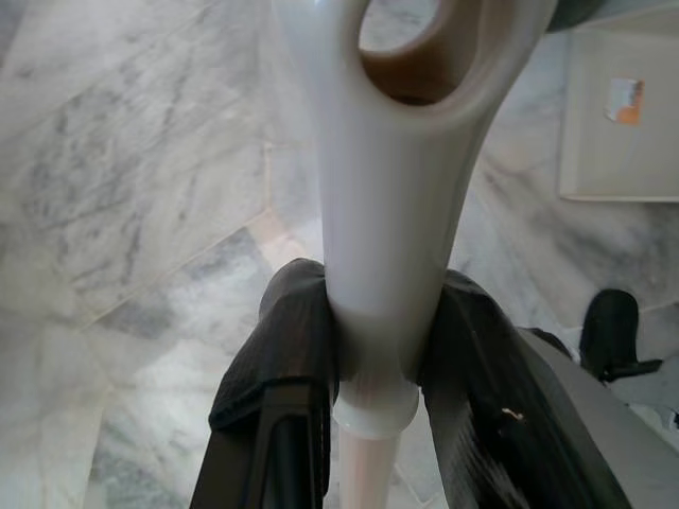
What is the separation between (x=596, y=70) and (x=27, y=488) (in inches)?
43.89

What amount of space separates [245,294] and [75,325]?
291 millimetres

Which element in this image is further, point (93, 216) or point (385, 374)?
point (93, 216)

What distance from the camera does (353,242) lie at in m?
0.066

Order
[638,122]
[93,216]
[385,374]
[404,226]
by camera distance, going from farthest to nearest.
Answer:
[93,216] > [638,122] > [385,374] > [404,226]

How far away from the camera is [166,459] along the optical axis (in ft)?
2.299

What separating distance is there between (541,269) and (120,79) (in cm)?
72.5

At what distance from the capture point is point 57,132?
2.297 ft

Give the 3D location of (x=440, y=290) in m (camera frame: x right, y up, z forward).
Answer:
(0.018, -0.006, 0.077)

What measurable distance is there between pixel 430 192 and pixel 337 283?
0.076ft

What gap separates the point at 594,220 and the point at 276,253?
0.483 meters

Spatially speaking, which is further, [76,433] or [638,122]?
[76,433]

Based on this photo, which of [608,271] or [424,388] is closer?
[424,388]

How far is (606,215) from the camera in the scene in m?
0.636

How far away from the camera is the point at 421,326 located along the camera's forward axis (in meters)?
0.080

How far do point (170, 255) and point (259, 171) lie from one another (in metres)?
0.197

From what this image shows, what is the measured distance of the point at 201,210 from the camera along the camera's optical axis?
2.245 feet

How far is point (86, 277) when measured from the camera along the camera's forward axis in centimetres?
70.2

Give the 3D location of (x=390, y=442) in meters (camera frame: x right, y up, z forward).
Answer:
(0.014, -0.055, 0.127)

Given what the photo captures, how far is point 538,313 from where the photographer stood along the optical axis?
0.646 metres

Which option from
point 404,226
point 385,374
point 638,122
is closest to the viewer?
point 404,226

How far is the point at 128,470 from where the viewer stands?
70.6 centimetres

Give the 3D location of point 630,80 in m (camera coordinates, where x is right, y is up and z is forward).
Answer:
(0.416, 0.255, 0.618)
